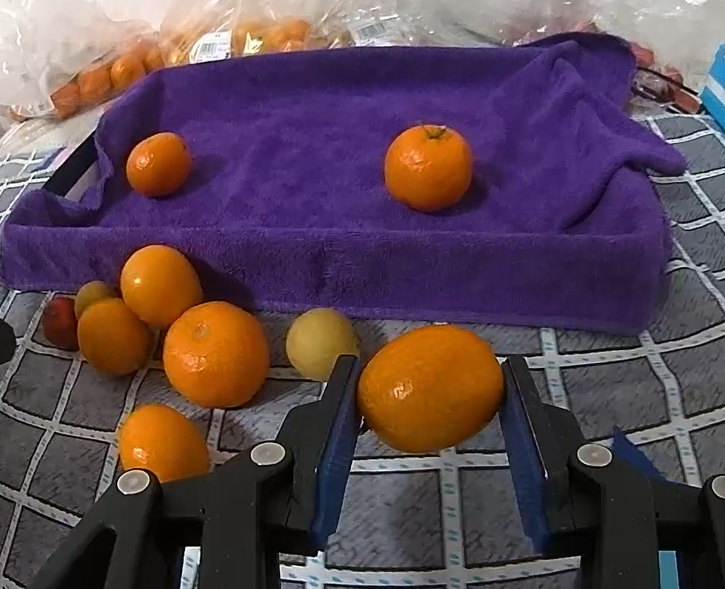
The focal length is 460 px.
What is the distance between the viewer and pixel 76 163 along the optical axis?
0.25 metres

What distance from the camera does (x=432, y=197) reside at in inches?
8.00

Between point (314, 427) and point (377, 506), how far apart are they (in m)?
0.06

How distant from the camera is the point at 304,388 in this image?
0.545 feet

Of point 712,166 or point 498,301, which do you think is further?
point 712,166

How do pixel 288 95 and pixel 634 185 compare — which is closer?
pixel 634 185

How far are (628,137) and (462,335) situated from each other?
167 millimetres

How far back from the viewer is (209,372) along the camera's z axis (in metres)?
0.15

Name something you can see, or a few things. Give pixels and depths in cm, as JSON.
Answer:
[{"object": "orange", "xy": [431, 386], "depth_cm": 9.9}, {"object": "pale yellow fruit", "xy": [320, 342], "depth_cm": 15.6}, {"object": "small red fruit", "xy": [60, 323], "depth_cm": 18.0}, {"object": "purple towel tray", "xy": [482, 301], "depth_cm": 16.7}]

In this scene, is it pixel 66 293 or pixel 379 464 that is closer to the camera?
pixel 379 464

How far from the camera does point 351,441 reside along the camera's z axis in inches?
3.97

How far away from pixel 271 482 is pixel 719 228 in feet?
0.79

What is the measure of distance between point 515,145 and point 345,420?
20.7cm

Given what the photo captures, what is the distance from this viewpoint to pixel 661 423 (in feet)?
0.43

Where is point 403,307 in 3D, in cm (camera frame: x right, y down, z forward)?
(1.6, 0.5, 17.5)

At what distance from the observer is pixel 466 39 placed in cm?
31.5

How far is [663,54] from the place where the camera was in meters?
0.28

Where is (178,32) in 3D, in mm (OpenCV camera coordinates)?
(-199, -259, 383)
